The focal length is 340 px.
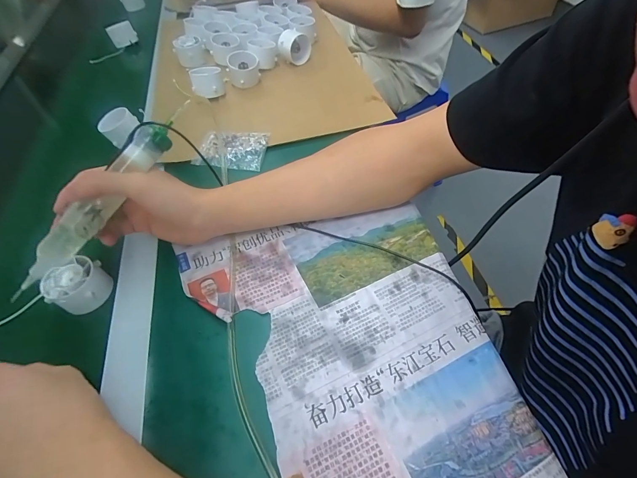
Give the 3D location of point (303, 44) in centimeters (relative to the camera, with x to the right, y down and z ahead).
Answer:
(-2.6, -34.5, 59.5)

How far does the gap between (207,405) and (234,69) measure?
49.2cm

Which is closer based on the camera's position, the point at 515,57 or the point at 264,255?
the point at 515,57

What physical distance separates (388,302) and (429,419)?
4.06 inches

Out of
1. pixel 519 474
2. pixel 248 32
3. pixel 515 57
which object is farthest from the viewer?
pixel 248 32

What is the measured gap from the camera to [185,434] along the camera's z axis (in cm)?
26.4

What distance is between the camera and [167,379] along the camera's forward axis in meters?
0.291

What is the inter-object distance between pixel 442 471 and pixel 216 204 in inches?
11.71

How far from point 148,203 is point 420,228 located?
0.926 feet

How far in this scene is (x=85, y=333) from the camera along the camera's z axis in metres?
0.333

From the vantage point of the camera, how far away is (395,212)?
0.395m

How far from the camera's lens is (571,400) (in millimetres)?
297

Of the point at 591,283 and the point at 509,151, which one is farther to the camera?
the point at 509,151

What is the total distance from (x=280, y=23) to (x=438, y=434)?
69.5 cm

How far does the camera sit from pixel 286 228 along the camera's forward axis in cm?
38.5

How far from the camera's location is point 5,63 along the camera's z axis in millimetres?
1044

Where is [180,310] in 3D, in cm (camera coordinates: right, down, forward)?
(-13.6, 7.0, 33.0)

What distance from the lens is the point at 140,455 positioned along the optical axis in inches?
9.13

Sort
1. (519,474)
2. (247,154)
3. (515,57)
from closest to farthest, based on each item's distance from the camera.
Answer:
(519,474)
(515,57)
(247,154)

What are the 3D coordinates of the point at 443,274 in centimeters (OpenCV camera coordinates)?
(12.7, 3.6, 34.0)

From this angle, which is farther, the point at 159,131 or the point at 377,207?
the point at 377,207

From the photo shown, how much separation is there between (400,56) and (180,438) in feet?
3.194

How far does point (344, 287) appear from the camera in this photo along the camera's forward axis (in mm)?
337
